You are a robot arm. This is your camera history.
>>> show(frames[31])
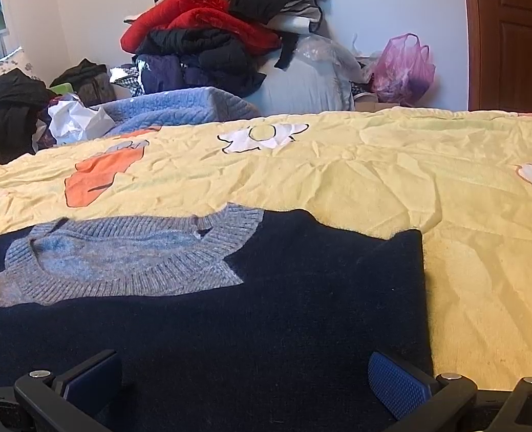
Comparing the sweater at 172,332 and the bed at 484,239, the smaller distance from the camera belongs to the sweater.
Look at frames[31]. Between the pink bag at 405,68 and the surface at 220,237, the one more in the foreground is the surface at 220,237.
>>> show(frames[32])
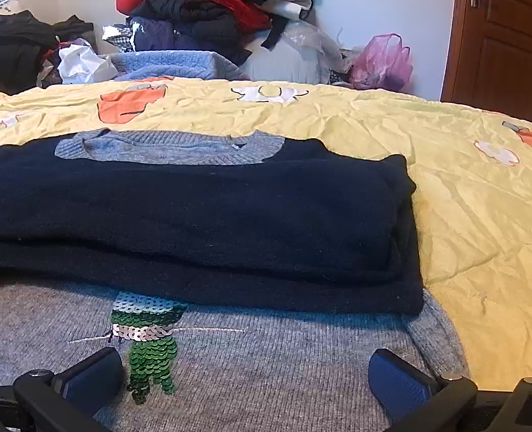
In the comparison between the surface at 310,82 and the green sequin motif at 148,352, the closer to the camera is the green sequin motif at 148,352.
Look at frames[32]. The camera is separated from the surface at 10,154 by 31 cm.
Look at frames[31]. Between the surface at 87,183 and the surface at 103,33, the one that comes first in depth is the surface at 87,183.
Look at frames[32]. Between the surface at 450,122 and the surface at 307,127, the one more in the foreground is the surface at 307,127.
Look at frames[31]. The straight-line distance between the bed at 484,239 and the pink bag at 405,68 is 164 cm.
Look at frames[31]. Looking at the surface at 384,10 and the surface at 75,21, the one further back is the surface at 75,21.
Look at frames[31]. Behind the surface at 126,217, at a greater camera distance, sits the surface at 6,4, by 155 cm.
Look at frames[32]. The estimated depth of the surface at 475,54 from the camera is 177 cm.
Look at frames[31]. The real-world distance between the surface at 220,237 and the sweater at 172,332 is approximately 9 cm.
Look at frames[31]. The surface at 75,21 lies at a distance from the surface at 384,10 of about 207 cm.
